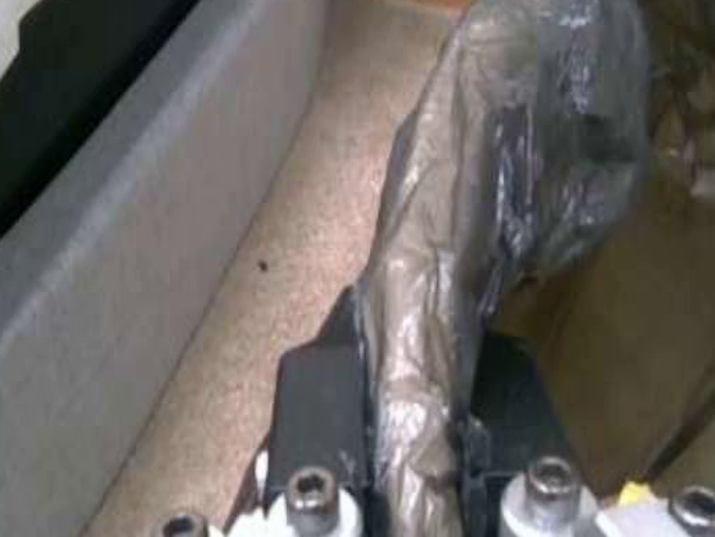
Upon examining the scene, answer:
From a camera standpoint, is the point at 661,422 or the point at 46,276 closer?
the point at 661,422

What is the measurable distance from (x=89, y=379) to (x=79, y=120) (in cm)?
13.0

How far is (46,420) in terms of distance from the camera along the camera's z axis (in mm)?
418

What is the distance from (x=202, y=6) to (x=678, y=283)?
17.32 inches

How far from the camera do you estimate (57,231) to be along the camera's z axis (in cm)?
39.8

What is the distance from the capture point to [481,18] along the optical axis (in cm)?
13.0

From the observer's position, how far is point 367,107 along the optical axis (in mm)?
816

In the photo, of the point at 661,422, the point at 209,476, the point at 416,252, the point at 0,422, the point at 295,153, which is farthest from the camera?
the point at 295,153

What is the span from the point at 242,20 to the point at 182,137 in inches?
4.45

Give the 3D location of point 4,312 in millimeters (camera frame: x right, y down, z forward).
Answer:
(-194, 18, 364)

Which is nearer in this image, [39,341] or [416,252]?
[416,252]

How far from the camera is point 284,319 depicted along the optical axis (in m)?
0.62

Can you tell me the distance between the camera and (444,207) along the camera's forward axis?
4.54 inches

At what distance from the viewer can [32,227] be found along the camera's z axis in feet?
1.29

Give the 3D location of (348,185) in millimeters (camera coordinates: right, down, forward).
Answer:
(-11, -66, 733)

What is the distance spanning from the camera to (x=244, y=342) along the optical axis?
595 mm

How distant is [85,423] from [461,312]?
0.41 m

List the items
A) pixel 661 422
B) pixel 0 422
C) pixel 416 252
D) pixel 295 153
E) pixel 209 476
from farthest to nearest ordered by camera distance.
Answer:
pixel 295 153
pixel 209 476
pixel 0 422
pixel 661 422
pixel 416 252

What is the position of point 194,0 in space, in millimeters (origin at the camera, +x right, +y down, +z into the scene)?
(-134, -163, 554)

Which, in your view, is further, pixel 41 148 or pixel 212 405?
pixel 212 405

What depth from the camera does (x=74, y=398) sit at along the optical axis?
0.44m

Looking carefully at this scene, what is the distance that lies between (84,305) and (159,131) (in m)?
0.11

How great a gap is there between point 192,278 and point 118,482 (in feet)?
0.45
